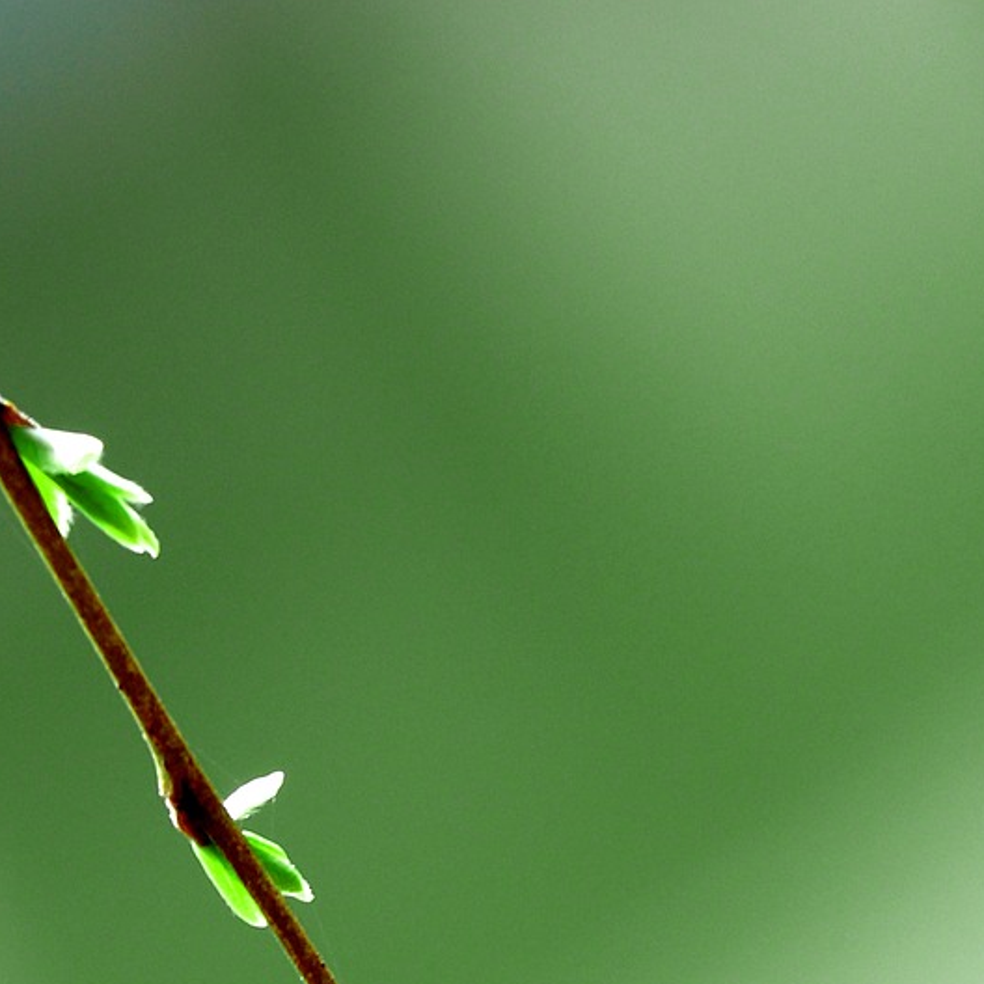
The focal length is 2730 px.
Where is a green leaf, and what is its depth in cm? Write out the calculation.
Location: (84, 483)
Edge pixels: (13, 422), (159, 550)
Size in pixels = sqrt((159 - 13)^2 + (550 - 422)^2) = 194 px
Actual size: about 1.2 cm
Distance = focal length * actual size / size in pixels = 2730 * 1.2 / 194 = 16.9 cm
